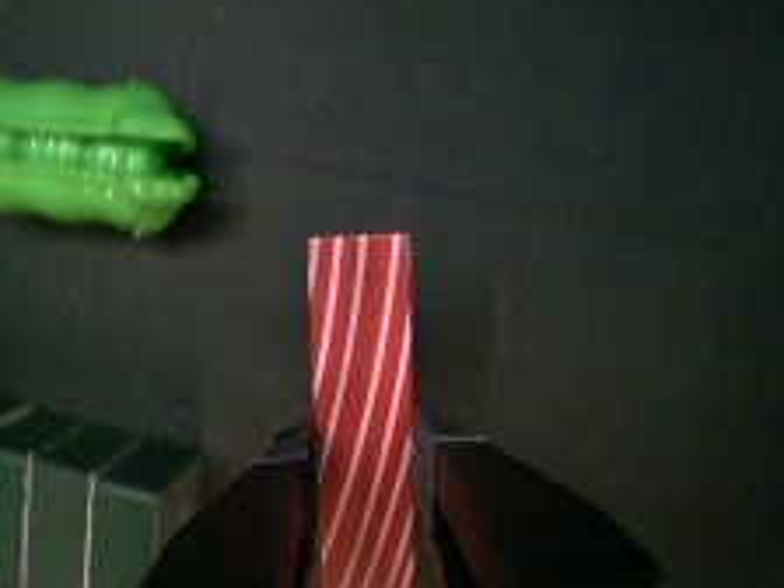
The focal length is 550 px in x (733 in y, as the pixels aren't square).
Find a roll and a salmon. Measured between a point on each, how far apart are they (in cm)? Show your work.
Roll: pixel (33, 502), depth ~ 17.0 cm
Salmon: pixel (362, 418), depth ~ 12.8 cm
Gap in the image plane ~ 10.3 cm
Depth gap = 17.0 - 12.8 = 4.2 cm
Total distance = sqrt(gap in the image plane**2 + depth gap**2) = sqrt(10.3**2 + 4.2**2) = 11.1 cm
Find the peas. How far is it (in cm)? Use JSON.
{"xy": [54, 152], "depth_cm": 17.0}
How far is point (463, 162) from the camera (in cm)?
17.7
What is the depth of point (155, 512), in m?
0.166
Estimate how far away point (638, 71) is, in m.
0.166
